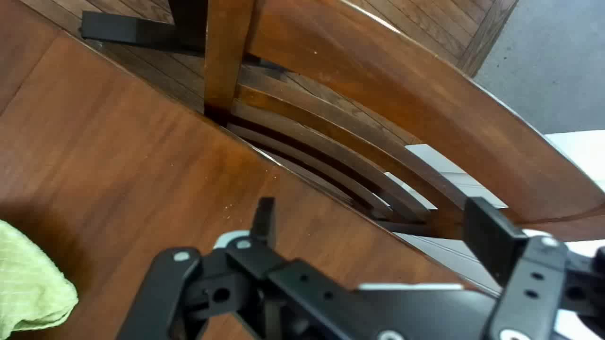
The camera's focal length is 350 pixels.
the depth at point <485, 76>? Answer in a sentence.

In camera coordinates, point <485, 76> has a depth of 153.1 cm.

distance camera point <168, 171>
Answer in a sentence.

Point <168, 171> sits 40.1 cm from the camera.

Has point <30, 243> got more than 80 cm of space between it and the camera? True or false?

False

Out of the chair at <401, 80> and point <255, 244>, which one is the farther away? Answer in a sentence.

For the chair at <401, 80> versus point <255, 244>, the deeper object is the chair at <401, 80>.

Guess how far point <201, 155> is from the lens. Answer in a sentence.

The distance from the camera to point <201, 155> is 41.0 cm.

